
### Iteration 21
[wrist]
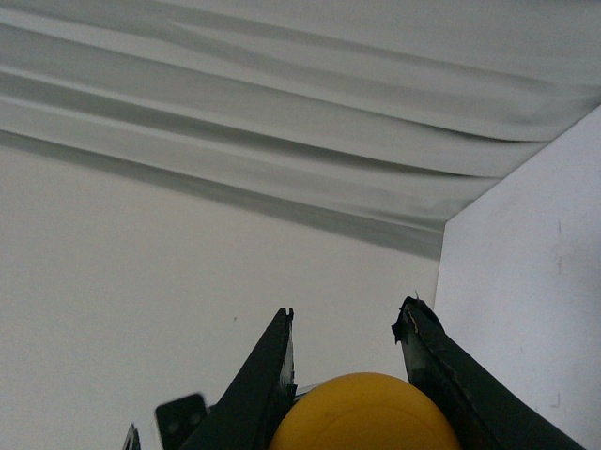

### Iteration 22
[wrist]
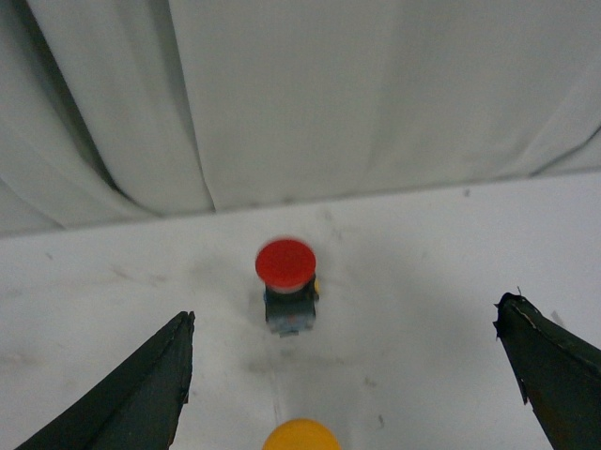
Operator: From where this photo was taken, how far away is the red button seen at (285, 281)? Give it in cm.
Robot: About 22.9 centimetres.
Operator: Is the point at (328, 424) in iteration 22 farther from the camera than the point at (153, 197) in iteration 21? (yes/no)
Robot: No.
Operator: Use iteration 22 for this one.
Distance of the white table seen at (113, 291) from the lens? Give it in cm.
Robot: About 31.1 centimetres.
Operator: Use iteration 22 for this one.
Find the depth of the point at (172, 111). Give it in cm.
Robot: About 24.5 centimetres.
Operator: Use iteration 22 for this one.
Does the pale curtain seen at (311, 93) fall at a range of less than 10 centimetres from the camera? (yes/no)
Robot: No.
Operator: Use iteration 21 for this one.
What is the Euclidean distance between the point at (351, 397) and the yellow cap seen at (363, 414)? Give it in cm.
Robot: About 0.3 centimetres.
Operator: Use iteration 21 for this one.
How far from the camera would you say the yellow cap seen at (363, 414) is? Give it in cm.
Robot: About 6.6 centimetres.
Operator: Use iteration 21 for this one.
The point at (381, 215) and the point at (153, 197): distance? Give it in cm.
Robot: About 54.4 centimetres.
